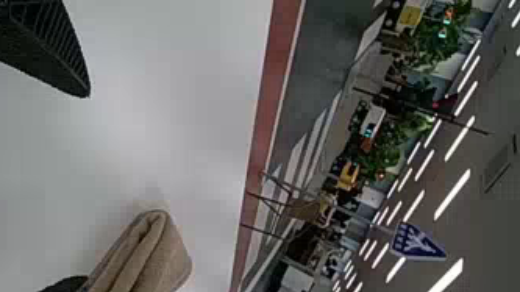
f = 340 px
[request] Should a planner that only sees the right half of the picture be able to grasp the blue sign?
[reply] yes
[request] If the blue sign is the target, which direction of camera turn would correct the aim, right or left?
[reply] right
